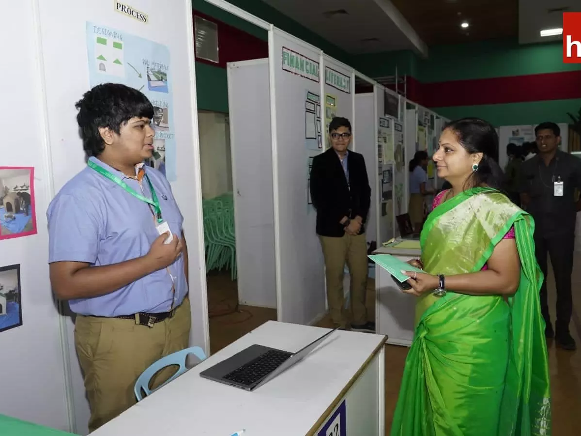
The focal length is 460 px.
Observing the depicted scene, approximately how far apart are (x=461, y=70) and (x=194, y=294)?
11.3m

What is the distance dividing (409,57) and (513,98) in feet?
10.3

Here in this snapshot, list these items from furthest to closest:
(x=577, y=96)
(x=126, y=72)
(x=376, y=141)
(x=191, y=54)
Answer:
1. (x=577, y=96)
2. (x=376, y=141)
3. (x=191, y=54)
4. (x=126, y=72)

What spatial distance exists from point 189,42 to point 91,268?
1.30 m

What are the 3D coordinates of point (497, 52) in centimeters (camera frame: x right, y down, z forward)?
(518, -415, 1130)

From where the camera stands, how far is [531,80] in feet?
36.8

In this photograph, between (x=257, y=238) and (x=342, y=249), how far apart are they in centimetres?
102

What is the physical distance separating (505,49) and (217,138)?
8.81 m

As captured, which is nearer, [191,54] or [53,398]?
[53,398]

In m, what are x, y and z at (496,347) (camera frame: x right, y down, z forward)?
(0.72, 0.45, 1.58)

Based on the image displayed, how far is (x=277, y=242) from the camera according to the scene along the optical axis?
10.4 ft

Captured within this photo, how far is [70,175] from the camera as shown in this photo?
5.38 feet

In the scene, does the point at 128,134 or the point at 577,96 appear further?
the point at 577,96

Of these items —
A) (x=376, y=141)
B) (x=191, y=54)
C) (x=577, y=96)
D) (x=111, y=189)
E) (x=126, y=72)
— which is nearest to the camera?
(x=111, y=189)

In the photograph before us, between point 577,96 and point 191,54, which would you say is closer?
point 191,54

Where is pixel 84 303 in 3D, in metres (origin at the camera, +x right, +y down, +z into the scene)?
(-0.64, 0.27, 1.44)

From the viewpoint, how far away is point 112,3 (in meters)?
1.76

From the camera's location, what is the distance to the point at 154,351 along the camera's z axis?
5.00 feet

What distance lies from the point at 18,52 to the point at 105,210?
0.58 m

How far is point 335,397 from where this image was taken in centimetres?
122

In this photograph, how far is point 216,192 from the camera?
6.12 metres

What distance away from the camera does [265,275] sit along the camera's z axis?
428cm

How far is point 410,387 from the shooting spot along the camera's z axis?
1731 mm
